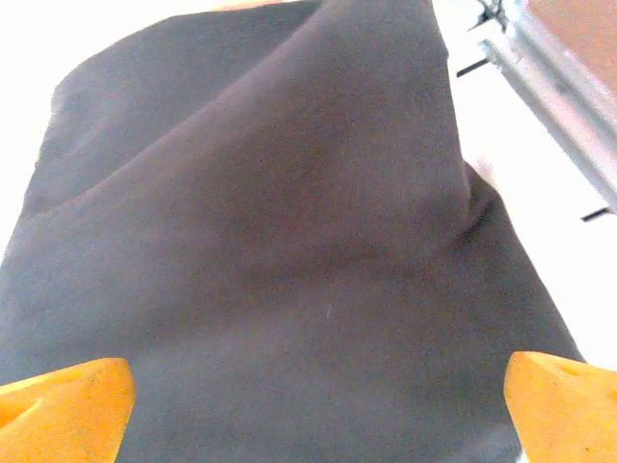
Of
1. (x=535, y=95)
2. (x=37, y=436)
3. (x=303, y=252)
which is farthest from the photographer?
(x=535, y=95)

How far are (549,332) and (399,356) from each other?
0.183 ft

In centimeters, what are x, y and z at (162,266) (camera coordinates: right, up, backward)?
(-6.7, -1.4, -17.4)

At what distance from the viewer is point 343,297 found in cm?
16.1

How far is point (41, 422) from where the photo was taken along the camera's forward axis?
0.065 metres

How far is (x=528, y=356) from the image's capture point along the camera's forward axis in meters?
0.084

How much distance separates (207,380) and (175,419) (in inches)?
0.79

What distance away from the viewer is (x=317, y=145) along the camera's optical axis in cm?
17.6

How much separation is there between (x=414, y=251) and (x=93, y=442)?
0.418ft

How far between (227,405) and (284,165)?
10.5 cm

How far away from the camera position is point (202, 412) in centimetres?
15.3

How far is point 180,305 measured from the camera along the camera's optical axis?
16.9cm

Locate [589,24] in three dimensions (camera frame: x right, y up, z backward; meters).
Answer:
(0.156, 0.117, -0.210)

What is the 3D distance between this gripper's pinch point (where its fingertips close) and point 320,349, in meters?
0.062

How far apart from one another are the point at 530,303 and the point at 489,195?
45 mm

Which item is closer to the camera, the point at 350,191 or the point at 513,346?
the point at 513,346

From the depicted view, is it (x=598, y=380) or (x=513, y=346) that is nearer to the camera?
(x=598, y=380)

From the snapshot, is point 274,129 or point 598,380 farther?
point 274,129

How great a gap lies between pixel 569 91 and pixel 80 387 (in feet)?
0.798

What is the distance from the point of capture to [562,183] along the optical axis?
0.174 metres

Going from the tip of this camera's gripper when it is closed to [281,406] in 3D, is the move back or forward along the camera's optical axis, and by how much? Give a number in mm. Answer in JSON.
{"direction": "forward", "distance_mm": 56}

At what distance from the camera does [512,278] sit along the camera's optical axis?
14.9 centimetres

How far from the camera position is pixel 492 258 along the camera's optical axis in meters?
0.153

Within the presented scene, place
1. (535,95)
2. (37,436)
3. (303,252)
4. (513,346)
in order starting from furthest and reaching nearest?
1. (535,95)
2. (303,252)
3. (513,346)
4. (37,436)

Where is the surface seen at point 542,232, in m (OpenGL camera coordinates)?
(0.103, 0.001, -0.166)

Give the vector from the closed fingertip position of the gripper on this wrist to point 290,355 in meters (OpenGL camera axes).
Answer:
(-0.009, -0.014, -0.062)

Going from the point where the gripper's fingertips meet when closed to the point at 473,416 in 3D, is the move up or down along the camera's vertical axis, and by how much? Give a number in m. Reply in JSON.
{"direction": "down", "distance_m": 0.032}
